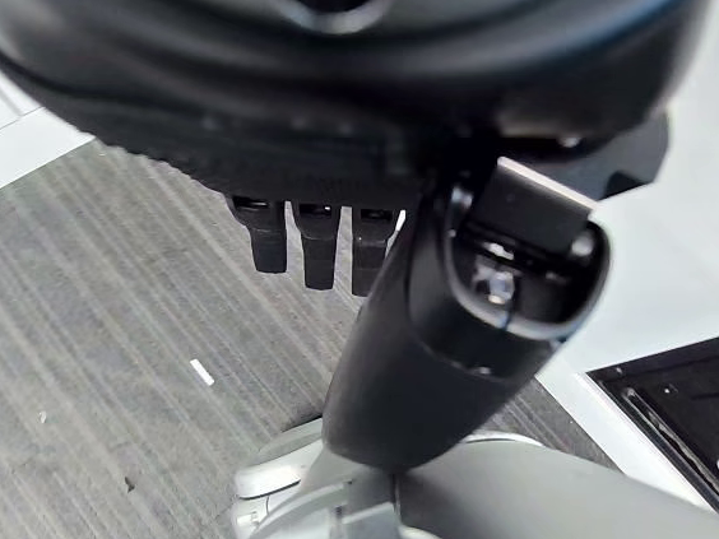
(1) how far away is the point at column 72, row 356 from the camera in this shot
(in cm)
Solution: Estimated at 61.3 centimeters.
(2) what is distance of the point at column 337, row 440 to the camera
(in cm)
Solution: I'd say 9.0 centimeters.
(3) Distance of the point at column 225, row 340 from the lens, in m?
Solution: 0.643 meters.
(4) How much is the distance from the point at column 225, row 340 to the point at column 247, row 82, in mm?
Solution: 646 millimeters
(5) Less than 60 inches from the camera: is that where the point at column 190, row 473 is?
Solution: Yes.
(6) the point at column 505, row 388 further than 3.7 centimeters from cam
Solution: Yes.
